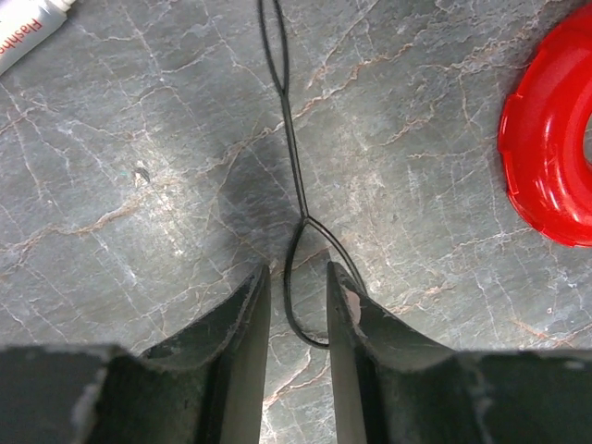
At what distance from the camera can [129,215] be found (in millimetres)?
142

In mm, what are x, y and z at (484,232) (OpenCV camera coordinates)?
(75, 4, 157)

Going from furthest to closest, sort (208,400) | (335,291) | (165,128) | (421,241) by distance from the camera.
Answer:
(421,241) > (165,128) > (335,291) > (208,400)

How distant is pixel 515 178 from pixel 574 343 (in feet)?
0.29

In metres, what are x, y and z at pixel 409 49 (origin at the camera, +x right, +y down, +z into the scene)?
(0.039, -0.059, 0.136)

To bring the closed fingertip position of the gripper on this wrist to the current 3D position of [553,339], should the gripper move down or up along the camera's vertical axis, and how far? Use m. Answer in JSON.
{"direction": "down", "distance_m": 0.033}

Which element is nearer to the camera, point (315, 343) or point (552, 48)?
point (552, 48)

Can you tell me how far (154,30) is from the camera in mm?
127

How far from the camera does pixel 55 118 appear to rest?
5.14 inches

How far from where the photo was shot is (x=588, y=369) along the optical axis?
0.107 ft

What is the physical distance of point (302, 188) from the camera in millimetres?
145

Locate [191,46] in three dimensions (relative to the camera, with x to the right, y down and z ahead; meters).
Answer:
(-0.033, -0.056, 0.129)

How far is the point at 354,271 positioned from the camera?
0.512ft

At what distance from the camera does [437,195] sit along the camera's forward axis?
0.15m

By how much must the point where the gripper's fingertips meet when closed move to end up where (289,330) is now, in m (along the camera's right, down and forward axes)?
(-0.003, 0.024, 0.011)

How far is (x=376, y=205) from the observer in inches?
5.89

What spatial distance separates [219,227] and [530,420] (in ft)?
0.41

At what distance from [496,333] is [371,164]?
0.311ft

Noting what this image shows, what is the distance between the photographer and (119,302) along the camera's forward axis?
15.0cm

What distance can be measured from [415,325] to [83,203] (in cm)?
13.6

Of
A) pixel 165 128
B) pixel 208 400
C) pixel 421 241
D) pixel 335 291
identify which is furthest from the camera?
pixel 421 241

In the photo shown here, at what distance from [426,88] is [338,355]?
0.10 meters

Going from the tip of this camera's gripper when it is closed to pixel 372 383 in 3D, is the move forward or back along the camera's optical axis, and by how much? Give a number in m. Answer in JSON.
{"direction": "back", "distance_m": 0.096}

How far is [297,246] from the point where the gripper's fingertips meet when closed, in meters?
0.01

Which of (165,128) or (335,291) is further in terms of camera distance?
(165,128)

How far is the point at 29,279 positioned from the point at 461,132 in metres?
0.17

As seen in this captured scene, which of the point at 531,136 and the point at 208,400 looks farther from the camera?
the point at 531,136
